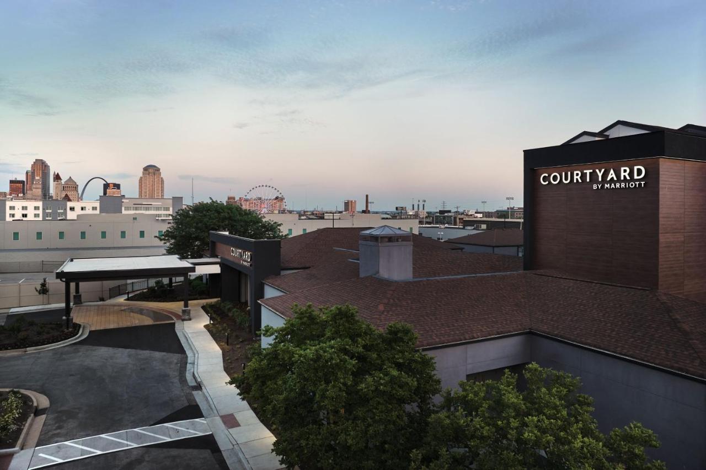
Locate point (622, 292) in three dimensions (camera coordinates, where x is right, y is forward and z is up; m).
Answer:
(13.10, 20.94, -2.81)

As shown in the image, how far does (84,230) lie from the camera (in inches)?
2835

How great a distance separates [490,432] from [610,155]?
66.3 feet

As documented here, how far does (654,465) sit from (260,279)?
2820 cm

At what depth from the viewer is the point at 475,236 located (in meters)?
62.3

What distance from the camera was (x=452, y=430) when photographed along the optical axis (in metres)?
10.9

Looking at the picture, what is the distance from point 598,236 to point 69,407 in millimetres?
29601

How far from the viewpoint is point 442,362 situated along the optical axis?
17484 millimetres

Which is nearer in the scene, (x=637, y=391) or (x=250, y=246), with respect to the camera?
(x=637, y=391)

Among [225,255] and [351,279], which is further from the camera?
[225,255]

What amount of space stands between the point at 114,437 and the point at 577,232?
26468mm

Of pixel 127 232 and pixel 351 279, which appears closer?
pixel 351 279

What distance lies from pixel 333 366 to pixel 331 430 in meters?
1.68

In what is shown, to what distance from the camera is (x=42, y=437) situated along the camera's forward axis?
59.8 ft

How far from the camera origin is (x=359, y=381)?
1256 centimetres

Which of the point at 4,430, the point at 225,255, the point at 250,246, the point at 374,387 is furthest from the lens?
the point at 225,255

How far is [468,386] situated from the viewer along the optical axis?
12031 mm

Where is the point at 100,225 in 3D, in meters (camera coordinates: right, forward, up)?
(-42.56, 72.81, 1.67)

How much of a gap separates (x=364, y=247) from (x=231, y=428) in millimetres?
12418

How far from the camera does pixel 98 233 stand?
72.6 m

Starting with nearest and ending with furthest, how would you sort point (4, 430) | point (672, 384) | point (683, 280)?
point (672, 384) → point (4, 430) → point (683, 280)

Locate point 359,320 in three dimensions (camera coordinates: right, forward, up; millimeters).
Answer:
(215, 14656, -2903)

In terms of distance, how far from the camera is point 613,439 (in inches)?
409
